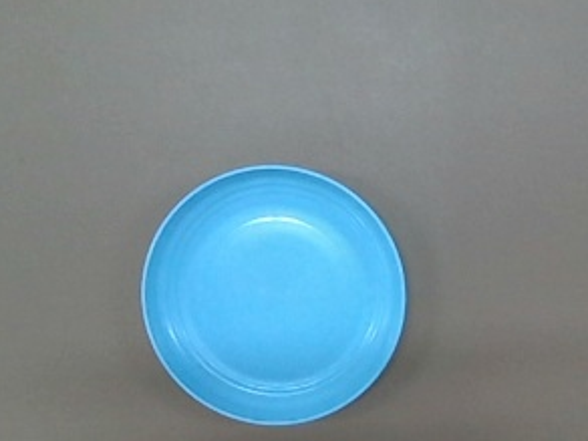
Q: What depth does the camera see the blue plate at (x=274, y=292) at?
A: 606 mm
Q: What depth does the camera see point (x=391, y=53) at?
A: 594 mm
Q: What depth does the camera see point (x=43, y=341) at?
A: 627 mm
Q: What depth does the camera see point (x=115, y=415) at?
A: 626 mm
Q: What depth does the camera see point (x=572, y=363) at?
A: 596 mm
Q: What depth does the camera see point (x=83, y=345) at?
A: 625 mm
